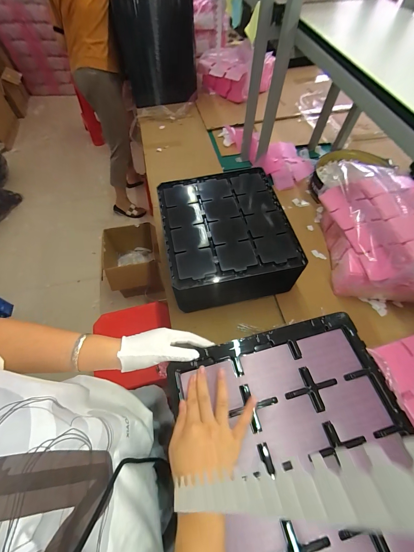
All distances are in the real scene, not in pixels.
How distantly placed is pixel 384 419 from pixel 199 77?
192.7 cm

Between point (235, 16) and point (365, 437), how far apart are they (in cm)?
162.6

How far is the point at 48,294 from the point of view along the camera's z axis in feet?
5.56

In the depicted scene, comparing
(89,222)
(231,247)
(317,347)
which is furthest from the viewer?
(89,222)

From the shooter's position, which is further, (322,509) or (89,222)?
(89,222)

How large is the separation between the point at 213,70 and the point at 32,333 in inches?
69.45

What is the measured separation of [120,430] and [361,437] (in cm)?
35.4

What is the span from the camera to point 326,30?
64.7cm

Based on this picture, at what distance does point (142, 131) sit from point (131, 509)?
1493 mm

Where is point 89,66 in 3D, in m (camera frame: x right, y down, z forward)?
(-0.708, -1.264, 1.446)

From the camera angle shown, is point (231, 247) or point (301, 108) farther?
point (301, 108)

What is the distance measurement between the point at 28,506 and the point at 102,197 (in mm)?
2543

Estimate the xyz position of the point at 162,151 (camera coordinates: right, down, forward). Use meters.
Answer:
(-0.220, -0.614, 1.188)

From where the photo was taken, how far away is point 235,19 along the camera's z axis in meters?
1.10

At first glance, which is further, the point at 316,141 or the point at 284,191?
the point at 316,141

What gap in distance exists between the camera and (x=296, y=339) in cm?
43.1

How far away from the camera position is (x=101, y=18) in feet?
4.43

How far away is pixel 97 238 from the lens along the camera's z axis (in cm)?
194.3

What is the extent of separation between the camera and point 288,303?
736 millimetres

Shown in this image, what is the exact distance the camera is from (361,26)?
802 millimetres

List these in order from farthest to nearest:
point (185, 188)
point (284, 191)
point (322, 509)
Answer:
point (284, 191)
point (185, 188)
point (322, 509)

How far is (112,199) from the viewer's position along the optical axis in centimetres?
228.2

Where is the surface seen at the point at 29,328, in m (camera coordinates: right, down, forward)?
(-0.281, 0.082, 0.379)
